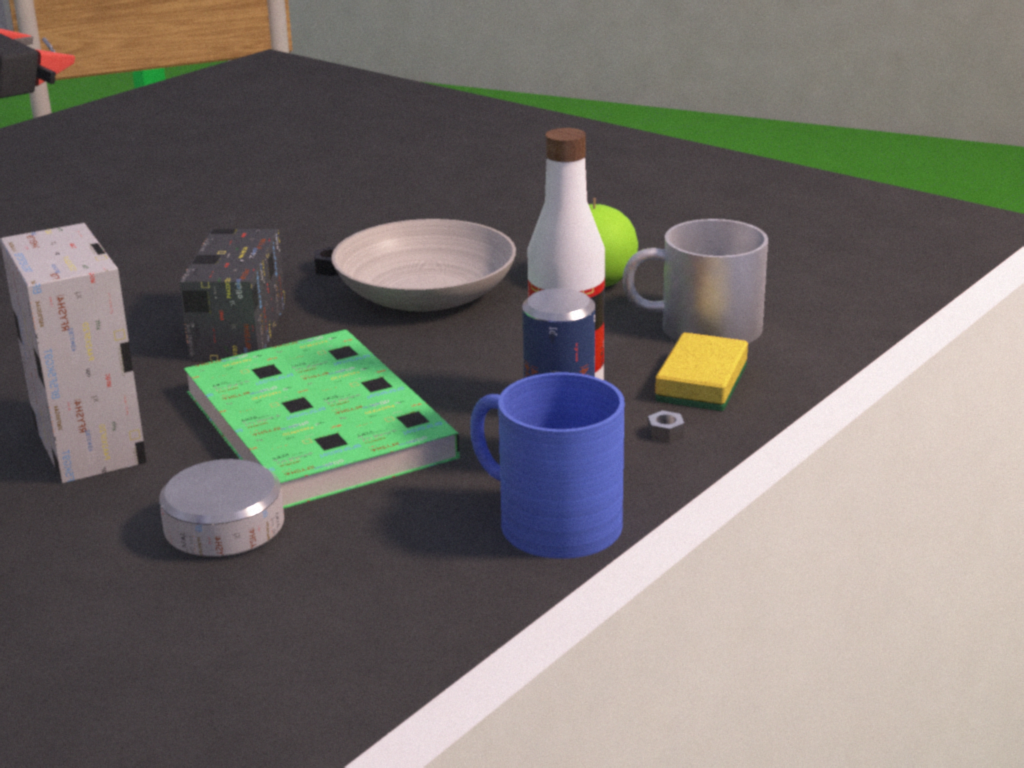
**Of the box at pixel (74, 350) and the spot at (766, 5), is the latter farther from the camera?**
yes

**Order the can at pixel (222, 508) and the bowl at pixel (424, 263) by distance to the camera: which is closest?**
the can

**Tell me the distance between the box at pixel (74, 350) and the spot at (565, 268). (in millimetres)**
roughly 369 mm

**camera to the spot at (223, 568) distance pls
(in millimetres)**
roughly 1052 mm

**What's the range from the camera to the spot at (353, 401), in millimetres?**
roughly 1219 mm

